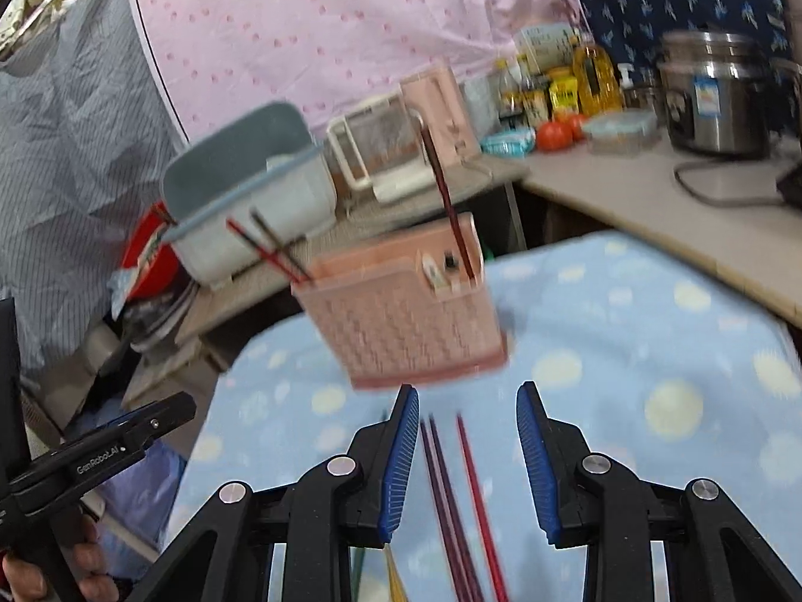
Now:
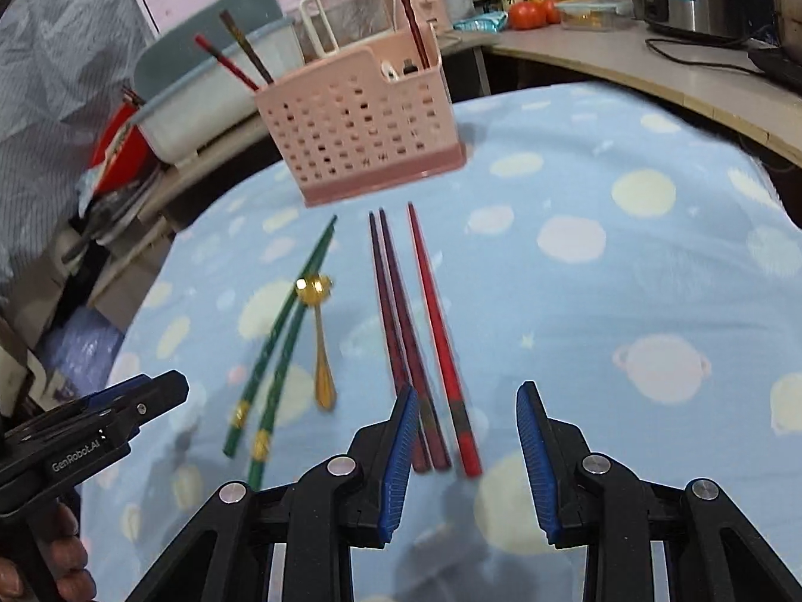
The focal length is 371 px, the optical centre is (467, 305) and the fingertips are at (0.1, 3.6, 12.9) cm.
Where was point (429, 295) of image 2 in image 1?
[483, 525]
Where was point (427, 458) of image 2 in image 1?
out of view
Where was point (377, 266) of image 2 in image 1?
[433, 485]
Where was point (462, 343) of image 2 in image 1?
[512, 568]
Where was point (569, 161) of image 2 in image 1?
[607, 367]
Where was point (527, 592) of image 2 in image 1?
out of view
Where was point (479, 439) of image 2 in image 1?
out of view
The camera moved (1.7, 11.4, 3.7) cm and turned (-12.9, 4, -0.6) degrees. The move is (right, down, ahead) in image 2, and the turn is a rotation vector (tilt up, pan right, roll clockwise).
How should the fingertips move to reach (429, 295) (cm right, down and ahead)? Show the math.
Match in image 1: (483, 525)
Lens distortion: too large to triangulate
Estimated depth ≈ 23.7 cm
Right of the camera = (x - centre x) · depth / focal length = (429 - 467) · 23.7 / 371 = -2.4 cm
Down from the camera = (y - centre y) · depth / focal length = (295 - 305) · 23.7 / 371 = -0.6 cm
Offset = (right, down, depth) - fingertips = (-2.4, -0.6, 23.7) - (0.1, 3.6, 12.9) = (-2.5, -4.2, 10.8) cm
Between the fingers? no
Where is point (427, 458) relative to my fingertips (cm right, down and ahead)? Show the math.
Match in image 1: out of view, so can't triangulate
Estimated depth ≈ 16.6 cm
Right of the camera ≈ -1.9 cm
Down from the camera ≈ 7.4 cm
Offset = (right, down, depth) - fingertips = (-1.9, 7.4, 16.6) - (0.1, 3.6, 12.9) = (-2.0, 3.8, 3.7) cm
Between the fingers? no
